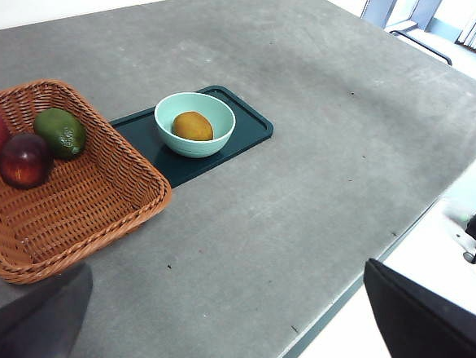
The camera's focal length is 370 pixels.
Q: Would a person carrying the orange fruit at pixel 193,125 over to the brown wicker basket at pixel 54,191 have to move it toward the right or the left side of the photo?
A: left
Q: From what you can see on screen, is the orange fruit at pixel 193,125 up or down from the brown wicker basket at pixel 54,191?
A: up
